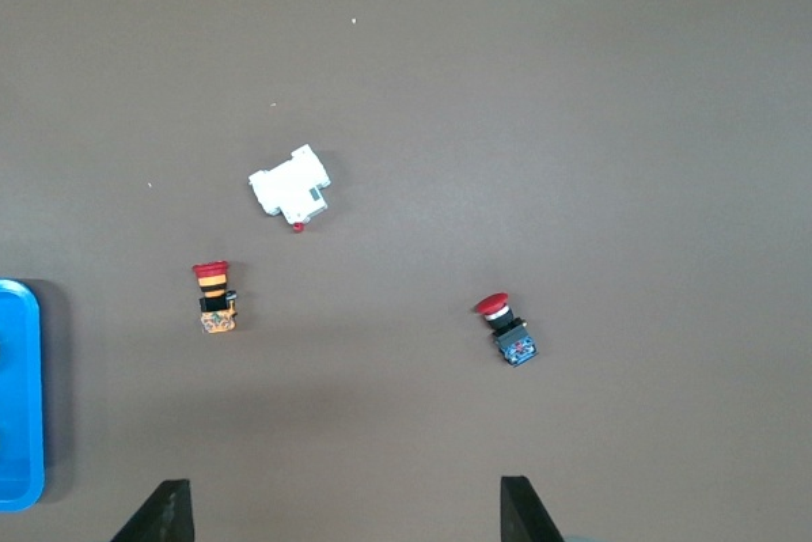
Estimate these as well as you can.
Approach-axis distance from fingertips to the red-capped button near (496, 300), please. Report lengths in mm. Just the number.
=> 418
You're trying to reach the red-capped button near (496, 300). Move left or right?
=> right
